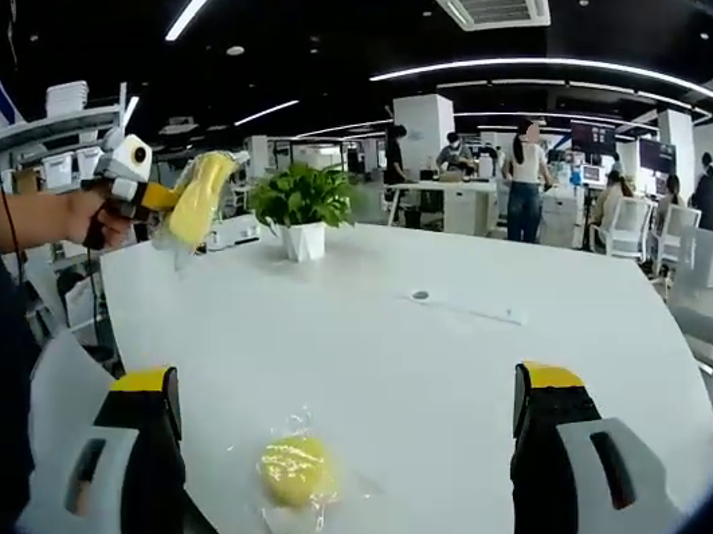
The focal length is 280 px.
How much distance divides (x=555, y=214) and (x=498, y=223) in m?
0.83

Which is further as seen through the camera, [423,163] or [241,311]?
[423,163]

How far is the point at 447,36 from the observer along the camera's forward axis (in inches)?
97.92

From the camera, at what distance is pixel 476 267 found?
825 millimetres

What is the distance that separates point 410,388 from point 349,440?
0.12 m

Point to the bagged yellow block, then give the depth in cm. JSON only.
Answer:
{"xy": [200, 199], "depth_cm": 21.3}

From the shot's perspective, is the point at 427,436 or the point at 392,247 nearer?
the point at 427,436

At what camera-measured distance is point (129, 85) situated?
2.39 meters

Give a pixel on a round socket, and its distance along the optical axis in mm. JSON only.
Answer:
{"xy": [420, 295], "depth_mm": 669}

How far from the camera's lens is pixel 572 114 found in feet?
13.12

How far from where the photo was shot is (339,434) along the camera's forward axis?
1.014ft

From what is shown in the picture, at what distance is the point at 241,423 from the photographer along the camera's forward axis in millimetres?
316

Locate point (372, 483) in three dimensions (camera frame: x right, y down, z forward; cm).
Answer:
(1.9, 23.3, 23.7)

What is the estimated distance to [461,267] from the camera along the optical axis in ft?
2.72

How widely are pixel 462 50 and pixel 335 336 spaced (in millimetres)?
4058

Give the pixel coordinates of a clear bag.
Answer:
(293, 470)

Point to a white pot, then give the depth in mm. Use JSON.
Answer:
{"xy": [305, 243], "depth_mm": 914}

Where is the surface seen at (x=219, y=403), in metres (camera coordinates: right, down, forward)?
(-0.197, 0.204, 0.346)

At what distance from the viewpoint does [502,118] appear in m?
5.10

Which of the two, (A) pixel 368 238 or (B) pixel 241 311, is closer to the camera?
(B) pixel 241 311

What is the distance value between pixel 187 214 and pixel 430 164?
554.8 centimetres
